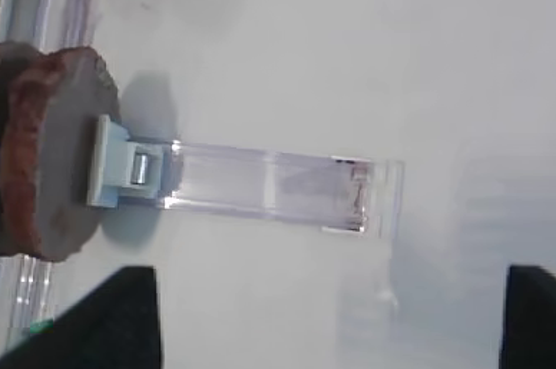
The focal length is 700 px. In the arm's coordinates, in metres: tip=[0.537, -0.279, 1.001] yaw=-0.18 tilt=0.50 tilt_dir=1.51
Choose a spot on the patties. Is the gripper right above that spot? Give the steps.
Patties: pixel (13, 150)
Spot straight below the gripper: (356, 270)
Offset right in the image ≈ -0.120 m
Offset up in the image ≈ 0.044 m
Image right, in the arm's axes = (cos(yaw), sin(yaw)) = (cos(-0.18), sin(-0.18)) = (0.984, -0.179)
Image up, in the arm's axes = (-sin(yaw), cos(yaw)) = (0.179, 0.984)
Move = offset right * image right + offset up * image up = -0.120 * (0.984, -0.179) + 0.044 * (0.179, 0.984) = (-0.110, 0.065) m
Goal = tip + move = (0.537, -0.279) + (-0.110, 0.065) = (0.427, -0.214) m
Length of the move = sqrt((-0.110)^2 + 0.065^2) = 0.128 m
Lined up (within 0.02 m)? 0.128 >= 0.02, so no
